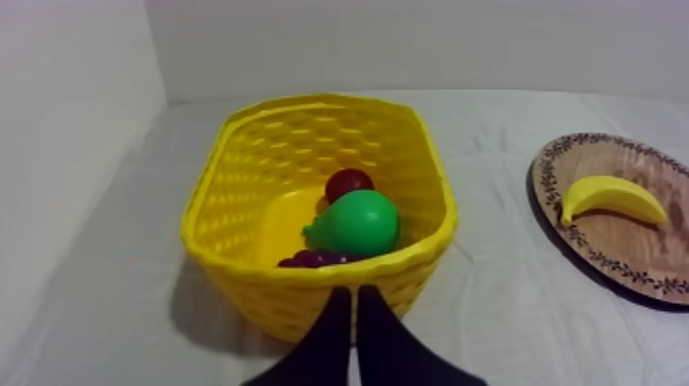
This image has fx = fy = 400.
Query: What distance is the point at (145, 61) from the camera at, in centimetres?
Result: The depth is 58.6 cm.
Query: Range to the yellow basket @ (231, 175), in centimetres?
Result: Maybe 34.9 cm.
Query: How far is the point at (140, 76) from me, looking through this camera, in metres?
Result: The depth is 0.577 m.
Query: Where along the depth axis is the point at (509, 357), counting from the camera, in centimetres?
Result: Estimated at 26.8 cm.
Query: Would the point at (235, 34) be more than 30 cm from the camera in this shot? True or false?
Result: true
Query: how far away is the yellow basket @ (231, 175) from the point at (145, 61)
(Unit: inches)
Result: It's about 15.6 in.
